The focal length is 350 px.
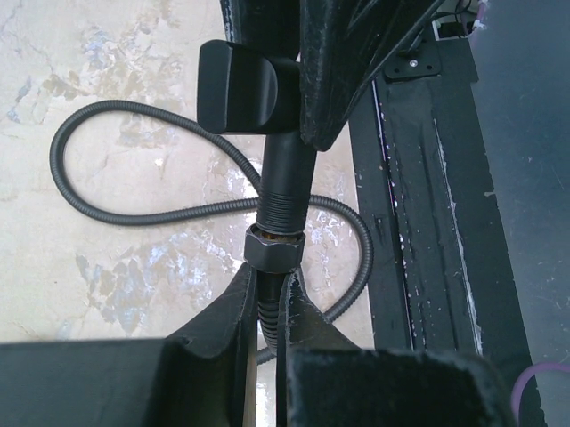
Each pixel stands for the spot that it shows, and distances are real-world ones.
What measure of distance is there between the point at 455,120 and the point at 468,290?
198 mm

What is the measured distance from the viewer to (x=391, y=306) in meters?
0.369

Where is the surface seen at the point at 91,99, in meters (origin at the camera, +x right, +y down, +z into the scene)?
(-0.271, -0.160, 0.467)

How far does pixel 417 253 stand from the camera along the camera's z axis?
0.377 metres

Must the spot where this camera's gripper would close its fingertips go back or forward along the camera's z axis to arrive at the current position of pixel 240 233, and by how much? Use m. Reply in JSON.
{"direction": "forward", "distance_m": 0.254}

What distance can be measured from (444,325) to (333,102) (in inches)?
12.71

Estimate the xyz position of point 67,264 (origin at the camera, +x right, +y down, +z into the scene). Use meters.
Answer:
(-0.265, 0.057, 0.407)

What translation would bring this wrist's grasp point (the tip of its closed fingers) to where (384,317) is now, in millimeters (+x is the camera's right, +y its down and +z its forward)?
(107, 82, 219)

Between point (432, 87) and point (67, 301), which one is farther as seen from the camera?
point (432, 87)

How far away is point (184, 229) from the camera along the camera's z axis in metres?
0.408

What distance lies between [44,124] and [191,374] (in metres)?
0.545

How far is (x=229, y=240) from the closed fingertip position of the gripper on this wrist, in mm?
260

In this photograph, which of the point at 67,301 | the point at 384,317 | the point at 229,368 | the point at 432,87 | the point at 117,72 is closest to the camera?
the point at 229,368

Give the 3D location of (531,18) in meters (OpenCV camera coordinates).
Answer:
(0.307, -0.253, 0.439)

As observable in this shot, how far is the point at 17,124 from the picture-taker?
18.34 inches

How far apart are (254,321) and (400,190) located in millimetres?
316

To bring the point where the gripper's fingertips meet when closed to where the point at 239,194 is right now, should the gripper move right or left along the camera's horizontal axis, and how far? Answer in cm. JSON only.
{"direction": "left", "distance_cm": 5.3}

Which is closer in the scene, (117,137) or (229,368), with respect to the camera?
(229,368)

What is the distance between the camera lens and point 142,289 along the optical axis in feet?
1.287

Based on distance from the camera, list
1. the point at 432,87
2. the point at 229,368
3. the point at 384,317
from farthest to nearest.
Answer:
1. the point at 432,87
2. the point at 384,317
3. the point at 229,368

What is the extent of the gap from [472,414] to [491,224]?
401 mm

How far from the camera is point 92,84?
47.4cm

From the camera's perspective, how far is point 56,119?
46.3cm

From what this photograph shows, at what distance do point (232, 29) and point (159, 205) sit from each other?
342 millimetres

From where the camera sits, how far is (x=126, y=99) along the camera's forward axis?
46.3 cm

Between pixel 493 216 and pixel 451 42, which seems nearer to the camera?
pixel 493 216

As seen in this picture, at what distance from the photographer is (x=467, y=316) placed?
0.355 meters
